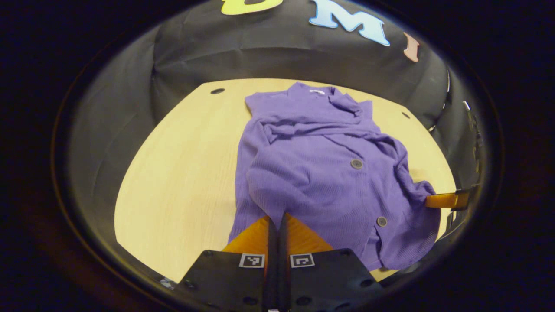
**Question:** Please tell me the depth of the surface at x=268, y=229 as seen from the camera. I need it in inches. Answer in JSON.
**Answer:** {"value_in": 4.6}

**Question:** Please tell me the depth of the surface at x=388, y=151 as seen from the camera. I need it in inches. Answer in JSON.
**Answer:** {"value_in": 9.6}

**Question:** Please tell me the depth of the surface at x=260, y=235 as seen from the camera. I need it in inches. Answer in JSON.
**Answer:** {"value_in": 4.0}

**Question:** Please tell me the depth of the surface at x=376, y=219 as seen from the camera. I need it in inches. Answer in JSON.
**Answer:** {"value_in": 6.4}

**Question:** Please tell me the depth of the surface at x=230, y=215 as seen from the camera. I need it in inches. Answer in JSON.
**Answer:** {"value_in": 7.1}

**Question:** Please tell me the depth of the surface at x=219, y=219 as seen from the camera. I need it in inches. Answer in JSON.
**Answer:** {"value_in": 6.9}

